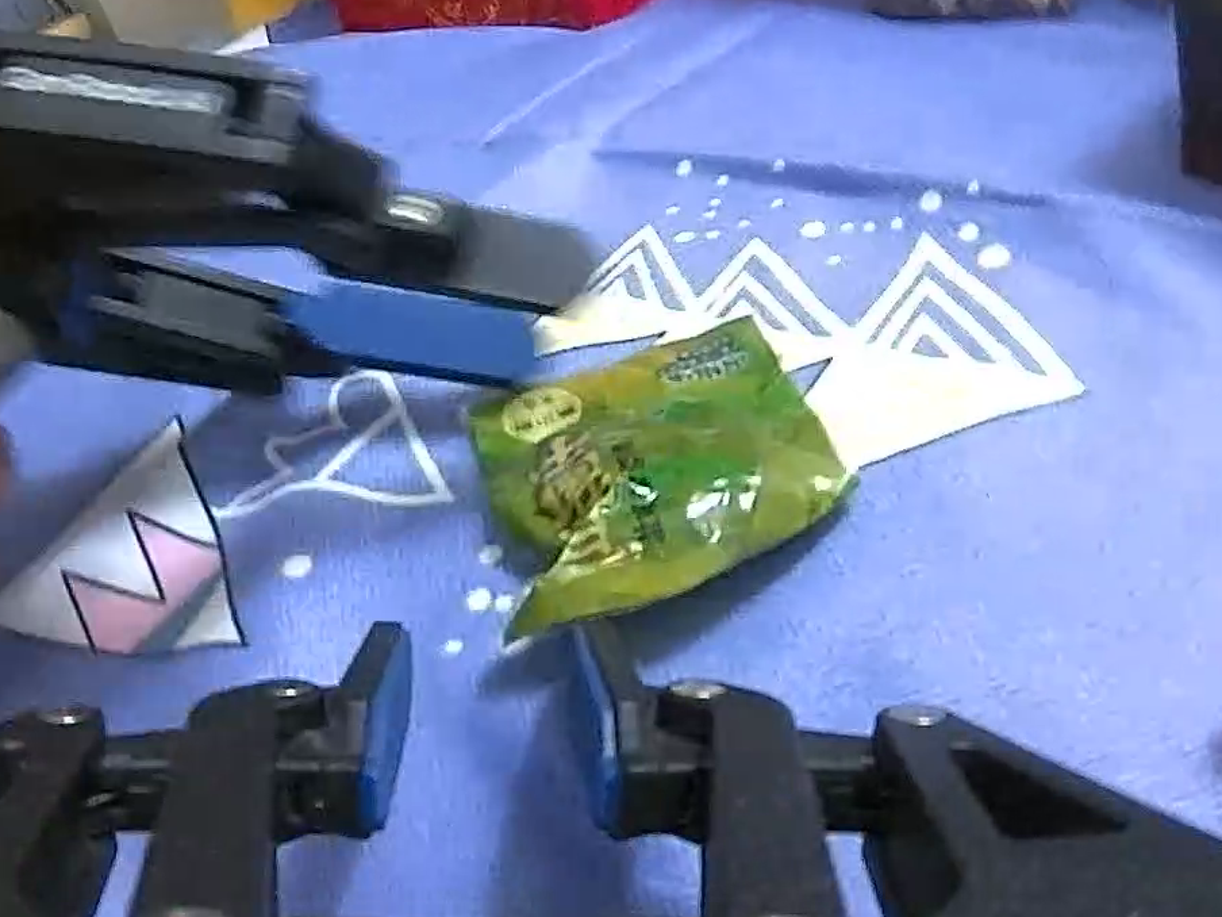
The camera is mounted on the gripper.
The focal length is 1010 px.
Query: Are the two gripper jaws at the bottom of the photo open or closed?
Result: Open
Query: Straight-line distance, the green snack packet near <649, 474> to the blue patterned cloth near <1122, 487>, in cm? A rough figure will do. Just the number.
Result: 9
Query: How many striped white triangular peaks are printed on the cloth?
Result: Three
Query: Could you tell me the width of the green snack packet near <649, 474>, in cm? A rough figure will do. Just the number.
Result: 7
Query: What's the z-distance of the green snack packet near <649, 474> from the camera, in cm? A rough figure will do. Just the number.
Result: 18
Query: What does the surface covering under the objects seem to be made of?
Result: Fabric
